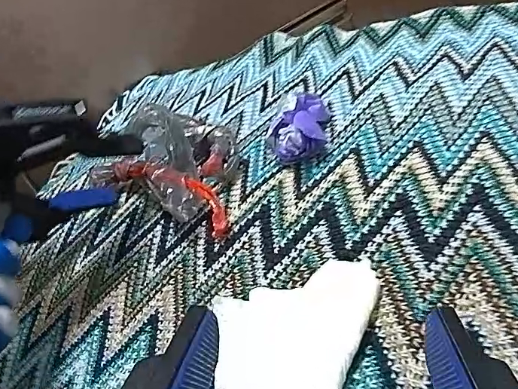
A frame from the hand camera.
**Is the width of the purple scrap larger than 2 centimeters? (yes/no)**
Yes.

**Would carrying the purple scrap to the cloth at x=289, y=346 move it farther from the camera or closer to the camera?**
Closer.

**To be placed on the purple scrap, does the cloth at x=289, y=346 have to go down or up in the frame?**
Up.

